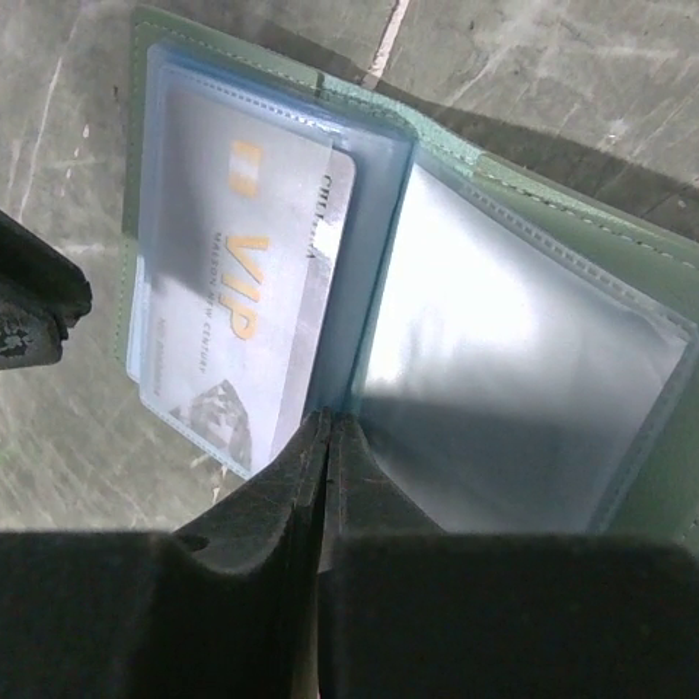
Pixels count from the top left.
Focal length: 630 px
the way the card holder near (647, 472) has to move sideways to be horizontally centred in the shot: left.
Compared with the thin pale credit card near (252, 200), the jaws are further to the right in the image.
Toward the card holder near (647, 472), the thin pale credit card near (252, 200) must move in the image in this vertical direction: down.
